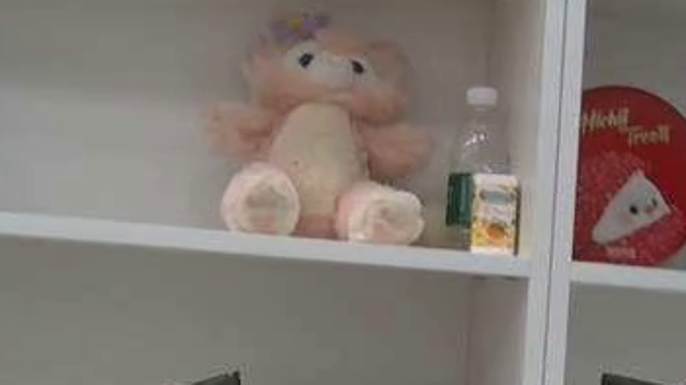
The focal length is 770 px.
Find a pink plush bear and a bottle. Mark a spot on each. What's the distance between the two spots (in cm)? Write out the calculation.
Pink plush bear: pixel (319, 137), depth ≈ 80.2 cm
Bottle: pixel (479, 153), depth ≈ 79.7 cm
Offset in the image plane ≈ 16.8 cm
Depth offset = 80.2 − 79.7 = 0.5 cm
Distance = √(offset in the image plane² + depth offset²) = √(16.8² + 0.5²) = 16.8 cm
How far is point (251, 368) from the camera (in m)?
0.890
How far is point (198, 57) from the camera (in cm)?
91.7
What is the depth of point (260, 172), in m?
0.702
